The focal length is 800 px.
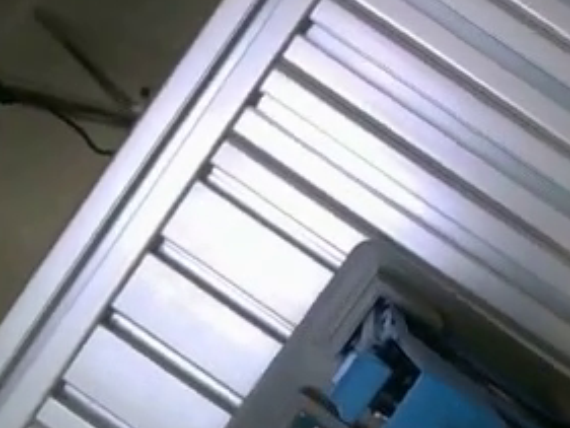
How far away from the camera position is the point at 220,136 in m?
0.370

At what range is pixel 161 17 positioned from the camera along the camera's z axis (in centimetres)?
126.4

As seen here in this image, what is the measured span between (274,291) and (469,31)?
148 millimetres

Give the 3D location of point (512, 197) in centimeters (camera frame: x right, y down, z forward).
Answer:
(10.2, -0.7, 35.1)

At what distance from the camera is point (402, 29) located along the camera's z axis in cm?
35.9

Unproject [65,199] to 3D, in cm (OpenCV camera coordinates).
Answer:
(-33.2, -2.4, 127.9)

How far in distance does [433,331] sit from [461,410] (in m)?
0.115

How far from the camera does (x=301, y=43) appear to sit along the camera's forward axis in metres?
0.365

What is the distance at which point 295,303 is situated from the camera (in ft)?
1.198

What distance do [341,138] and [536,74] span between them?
0.094m

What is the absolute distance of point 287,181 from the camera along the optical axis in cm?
36.7

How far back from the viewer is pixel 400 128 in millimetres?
358

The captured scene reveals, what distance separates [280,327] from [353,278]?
0.135 ft

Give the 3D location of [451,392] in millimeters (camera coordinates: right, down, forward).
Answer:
(42, 44, 197)

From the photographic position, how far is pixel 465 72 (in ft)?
1.162

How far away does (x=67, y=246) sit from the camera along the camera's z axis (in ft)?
1.240

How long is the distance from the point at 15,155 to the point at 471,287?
107.2 centimetres

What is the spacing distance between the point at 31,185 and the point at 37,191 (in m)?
0.014
